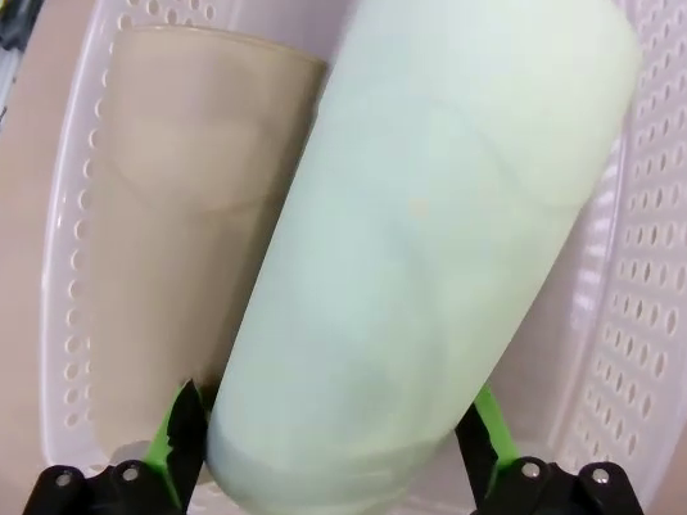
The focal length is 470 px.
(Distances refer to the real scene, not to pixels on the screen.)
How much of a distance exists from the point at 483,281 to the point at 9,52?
2.457 ft

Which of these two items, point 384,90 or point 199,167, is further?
point 199,167

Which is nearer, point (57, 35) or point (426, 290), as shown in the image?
point (426, 290)

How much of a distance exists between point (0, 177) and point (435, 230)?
34.5cm

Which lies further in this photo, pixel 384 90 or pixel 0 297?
pixel 0 297

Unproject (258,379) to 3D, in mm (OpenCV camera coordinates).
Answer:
(-22, 31, 115)

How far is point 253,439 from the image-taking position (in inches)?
4.67

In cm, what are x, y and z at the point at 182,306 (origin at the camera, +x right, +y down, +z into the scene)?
(-4.9, 1.5, 13.6)

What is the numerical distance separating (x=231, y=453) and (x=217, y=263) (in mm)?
56

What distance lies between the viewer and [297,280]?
10.7 centimetres

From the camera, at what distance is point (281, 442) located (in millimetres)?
115

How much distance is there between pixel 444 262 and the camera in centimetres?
9.6

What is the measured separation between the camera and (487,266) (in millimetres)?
97

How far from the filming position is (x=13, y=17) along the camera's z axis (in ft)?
1.550

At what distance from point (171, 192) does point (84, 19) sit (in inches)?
9.70

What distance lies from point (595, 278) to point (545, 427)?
63 millimetres

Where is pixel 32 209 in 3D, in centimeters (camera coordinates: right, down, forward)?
(-21.2, -3.2, 26.8)

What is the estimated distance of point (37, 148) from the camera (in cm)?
27.0

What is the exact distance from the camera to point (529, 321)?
0.174 metres

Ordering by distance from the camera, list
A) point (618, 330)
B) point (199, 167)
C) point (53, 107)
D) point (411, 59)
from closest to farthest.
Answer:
1. point (411, 59)
2. point (199, 167)
3. point (618, 330)
4. point (53, 107)

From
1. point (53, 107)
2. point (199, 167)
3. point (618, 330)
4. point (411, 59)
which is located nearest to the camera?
point (411, 59)

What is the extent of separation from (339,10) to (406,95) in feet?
0.467

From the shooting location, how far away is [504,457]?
9.8 centimetres
